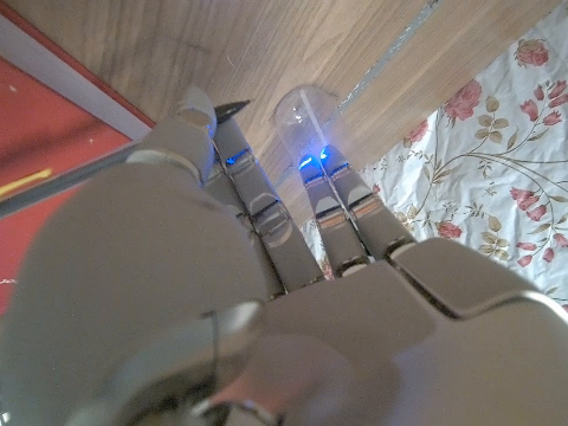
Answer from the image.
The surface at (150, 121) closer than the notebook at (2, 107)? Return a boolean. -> false
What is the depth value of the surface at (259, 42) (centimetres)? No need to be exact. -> 19 centimetres
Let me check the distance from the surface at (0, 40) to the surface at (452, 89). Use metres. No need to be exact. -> 0.51 metres
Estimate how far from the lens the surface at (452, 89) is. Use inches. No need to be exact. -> 17 inches
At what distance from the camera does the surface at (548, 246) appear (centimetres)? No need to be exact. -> 37 centimetres
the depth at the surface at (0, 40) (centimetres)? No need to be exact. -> 12 centimetres
